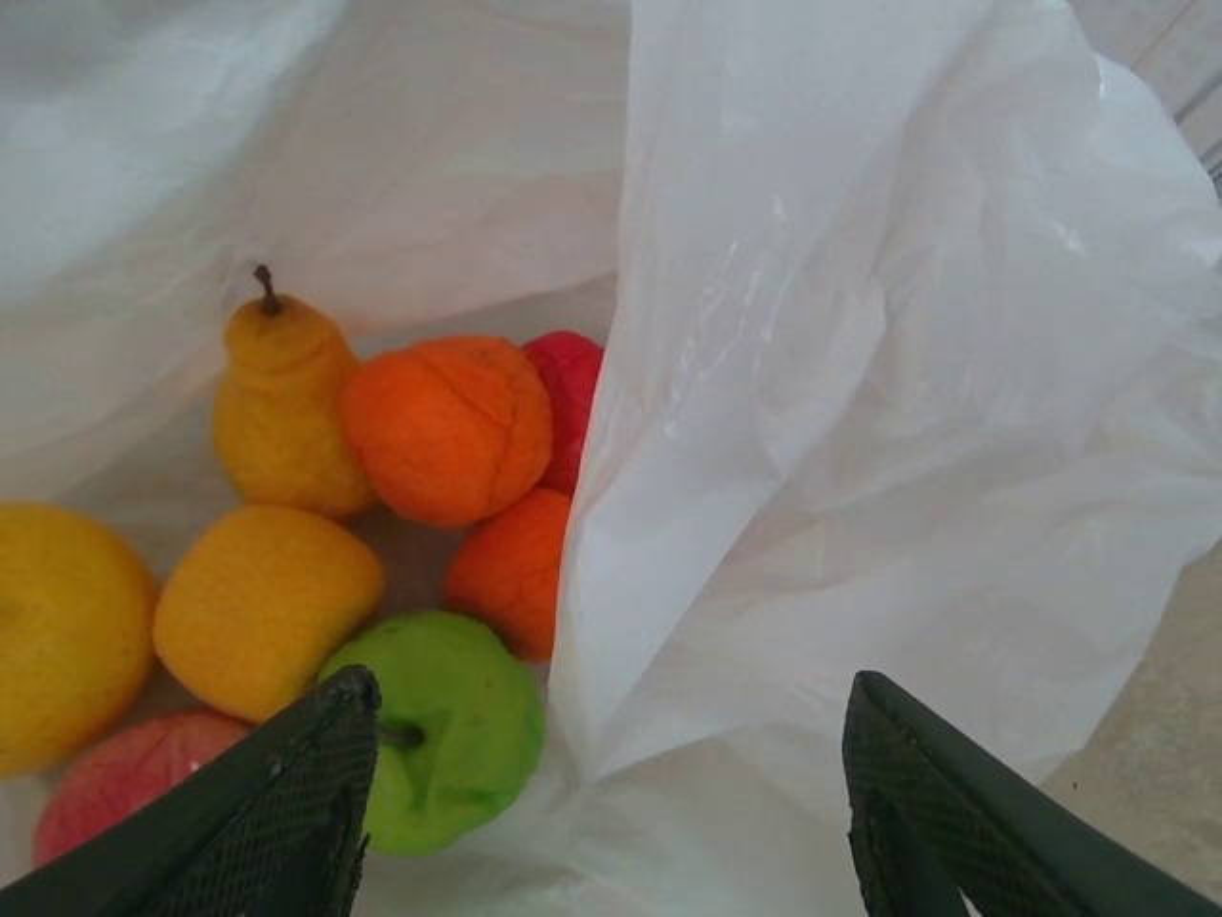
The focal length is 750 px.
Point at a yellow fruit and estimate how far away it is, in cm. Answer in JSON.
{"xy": [79, 593], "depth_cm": 21.1}
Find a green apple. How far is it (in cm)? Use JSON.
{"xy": [461, 746], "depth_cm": 20.7}
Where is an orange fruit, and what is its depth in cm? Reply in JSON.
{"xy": [447, 415], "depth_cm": 21.8}
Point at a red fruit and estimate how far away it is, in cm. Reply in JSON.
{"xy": [566, 358], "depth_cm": 27.0}
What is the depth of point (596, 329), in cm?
35.1
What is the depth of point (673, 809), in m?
0.268
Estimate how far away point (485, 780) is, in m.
0.210
